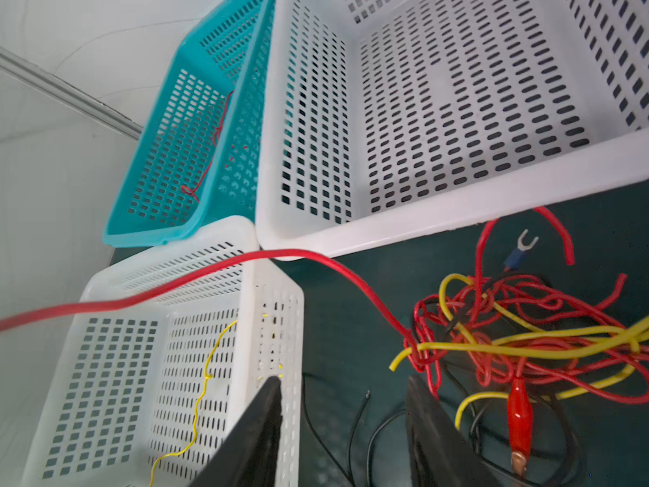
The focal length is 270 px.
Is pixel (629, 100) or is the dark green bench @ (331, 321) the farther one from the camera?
The dark green bench @ (331, 321) is deeper.
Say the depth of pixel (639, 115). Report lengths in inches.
About 5.7 inches.
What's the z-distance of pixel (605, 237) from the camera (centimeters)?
About 16.0 centimeters from the camera.
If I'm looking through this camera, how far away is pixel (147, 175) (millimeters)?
438 millimeters from the camera.
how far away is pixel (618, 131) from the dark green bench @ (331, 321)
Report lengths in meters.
The distance is about 0.251 meters.
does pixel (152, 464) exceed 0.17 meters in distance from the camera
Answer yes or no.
Yes.
